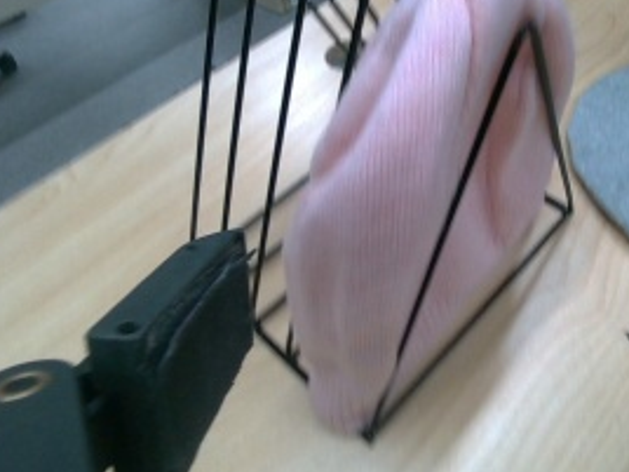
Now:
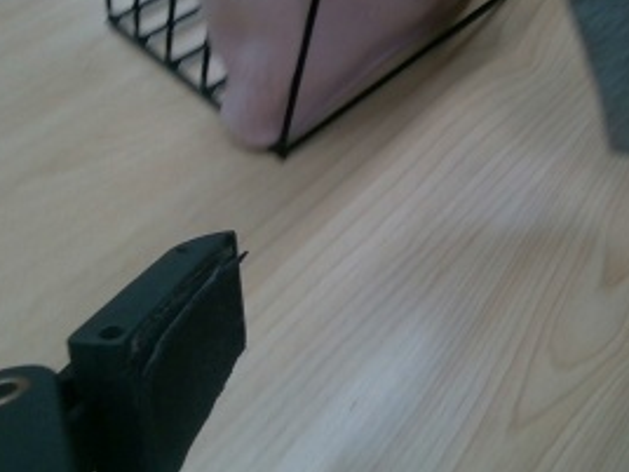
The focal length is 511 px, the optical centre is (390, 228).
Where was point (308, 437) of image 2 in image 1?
out of view
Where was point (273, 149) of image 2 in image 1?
[361, 433]
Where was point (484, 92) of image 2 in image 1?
[561, 347]
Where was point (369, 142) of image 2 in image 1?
[453, 416]
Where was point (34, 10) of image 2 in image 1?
[121, 254]
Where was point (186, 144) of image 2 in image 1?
[276, 424]
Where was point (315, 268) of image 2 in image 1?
out of view
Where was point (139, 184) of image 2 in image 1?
out of view
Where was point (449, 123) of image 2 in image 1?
[530, 389]
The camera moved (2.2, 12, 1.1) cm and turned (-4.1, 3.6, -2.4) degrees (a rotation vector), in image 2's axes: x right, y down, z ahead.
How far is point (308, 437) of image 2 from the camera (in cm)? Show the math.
Match in image 1: out of view, so can't triangulate
Depth ≈ 17.7 cm
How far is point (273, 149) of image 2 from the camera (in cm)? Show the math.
Match in image 1: (361, 433)
Lens distortion: small
Corrected for the turn = (361, 433) rotated by (4.1, -3.6, 2.4) degrees = (322, 391)
Shift in y = 391 - 149 = 242 px
Pixels from centre = 391 - 228 = 163 px
Depth = (focal length · move down - pixels from centre · move ahead) / shift = (511 · 12 - 163 · 1.1) / 242 = (6132 - 179.3) / 242 = 5952.7 / 242 = 24.6 cm
